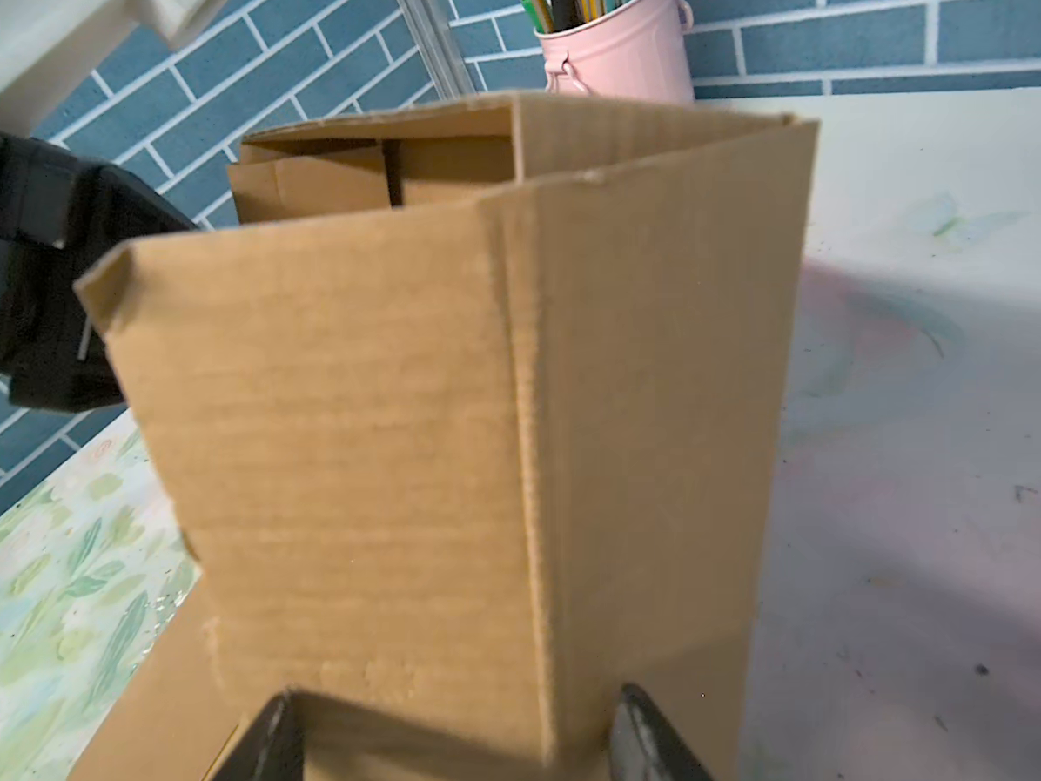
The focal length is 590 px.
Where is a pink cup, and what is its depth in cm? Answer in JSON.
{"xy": [621, 55], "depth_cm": 38.8}
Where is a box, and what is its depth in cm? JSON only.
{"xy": [453, 381], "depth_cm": 6.5}
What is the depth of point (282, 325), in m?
0.067
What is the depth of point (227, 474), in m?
0.076
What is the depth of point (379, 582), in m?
0.077
